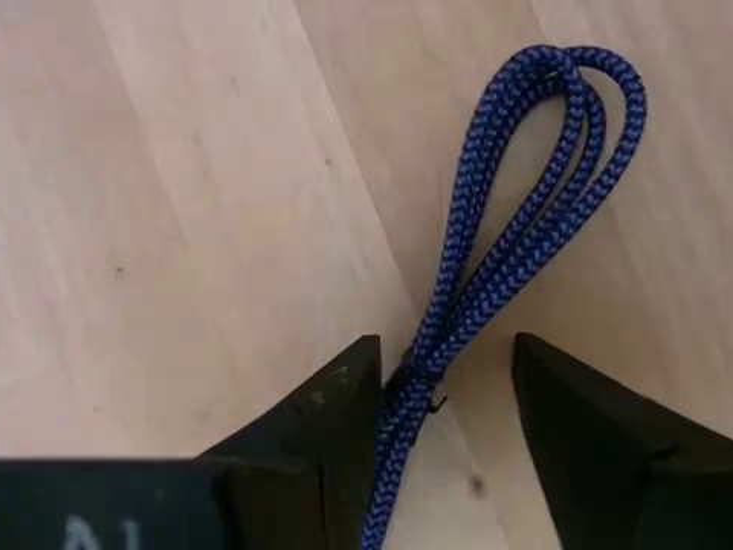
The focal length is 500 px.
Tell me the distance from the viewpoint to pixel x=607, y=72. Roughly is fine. It's about 0.09 m away.
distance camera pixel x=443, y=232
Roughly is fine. Looks like 0.10 m.
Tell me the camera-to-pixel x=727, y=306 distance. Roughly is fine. Pixel x=727, y=306 sits about 0.09 m away.
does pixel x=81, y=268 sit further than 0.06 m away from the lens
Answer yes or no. yes
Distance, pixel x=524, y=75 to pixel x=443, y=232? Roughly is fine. I get 0.03 m.
